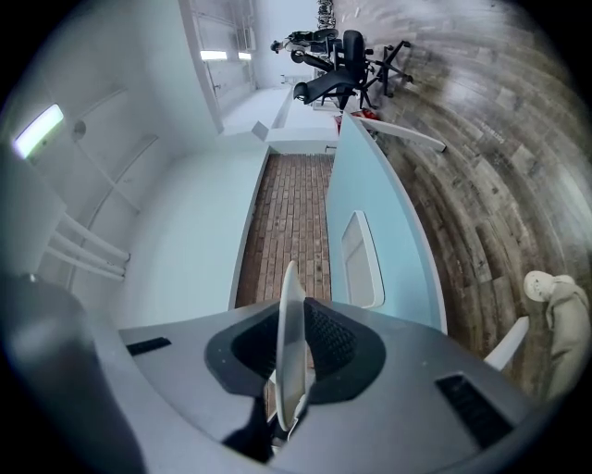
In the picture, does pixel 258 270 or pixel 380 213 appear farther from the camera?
pixel 258 270

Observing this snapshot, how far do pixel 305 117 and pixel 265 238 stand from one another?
301.8cm

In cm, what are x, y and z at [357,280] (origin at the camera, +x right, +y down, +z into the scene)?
(21.3, 16.8, 46.8)

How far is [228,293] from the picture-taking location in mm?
832

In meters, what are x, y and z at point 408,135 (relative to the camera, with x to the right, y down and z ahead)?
(0.672, -0.598, 0.617)

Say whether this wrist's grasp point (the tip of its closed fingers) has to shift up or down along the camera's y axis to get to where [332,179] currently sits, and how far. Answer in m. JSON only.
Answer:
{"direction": "up", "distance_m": 0.455}

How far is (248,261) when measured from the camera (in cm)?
108.1

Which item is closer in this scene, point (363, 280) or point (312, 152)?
point (363, 280)

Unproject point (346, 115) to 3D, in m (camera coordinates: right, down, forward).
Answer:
(0.249, -0.612, 0.577)

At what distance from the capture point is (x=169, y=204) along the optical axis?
1.262m

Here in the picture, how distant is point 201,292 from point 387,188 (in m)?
1.170

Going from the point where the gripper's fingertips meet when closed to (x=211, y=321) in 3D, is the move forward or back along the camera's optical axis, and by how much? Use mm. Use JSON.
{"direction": "back", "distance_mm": 43}

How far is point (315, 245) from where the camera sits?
113.0 centimetres

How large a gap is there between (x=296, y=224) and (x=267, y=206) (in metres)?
0.353

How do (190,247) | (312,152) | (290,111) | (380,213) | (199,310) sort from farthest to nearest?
1. (290,111)
2. (312,152)
3. (190,247)
4. (199,310)
5. (380,213)

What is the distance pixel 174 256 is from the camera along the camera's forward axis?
949 millimetres

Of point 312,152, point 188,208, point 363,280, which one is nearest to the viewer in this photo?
point 363,280

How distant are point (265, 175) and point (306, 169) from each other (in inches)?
19.86

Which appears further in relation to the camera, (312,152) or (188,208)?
(312,152)

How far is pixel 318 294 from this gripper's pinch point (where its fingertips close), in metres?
0.936

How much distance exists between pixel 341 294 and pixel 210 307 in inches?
33.06

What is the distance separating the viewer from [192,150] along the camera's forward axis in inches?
68.30

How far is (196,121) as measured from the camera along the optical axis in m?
1.352

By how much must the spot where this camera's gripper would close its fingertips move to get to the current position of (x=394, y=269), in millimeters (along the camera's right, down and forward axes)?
(231, 32, 177)

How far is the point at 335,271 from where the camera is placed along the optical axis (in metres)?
0.874

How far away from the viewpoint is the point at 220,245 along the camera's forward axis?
1000 millimetres

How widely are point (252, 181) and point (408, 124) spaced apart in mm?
1656
